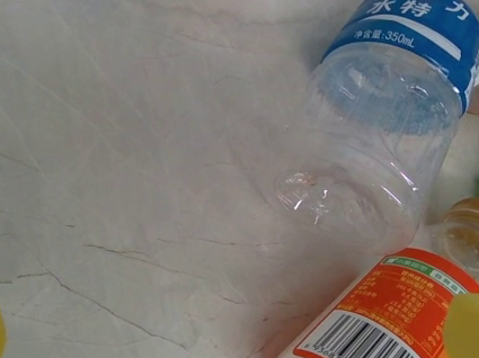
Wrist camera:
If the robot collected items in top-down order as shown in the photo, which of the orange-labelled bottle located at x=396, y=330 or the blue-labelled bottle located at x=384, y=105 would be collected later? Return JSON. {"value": "the orange-labelled bottle"}
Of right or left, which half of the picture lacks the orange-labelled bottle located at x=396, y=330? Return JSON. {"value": "left"}
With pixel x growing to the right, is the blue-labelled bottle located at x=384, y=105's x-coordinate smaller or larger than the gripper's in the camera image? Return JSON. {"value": "larger"}
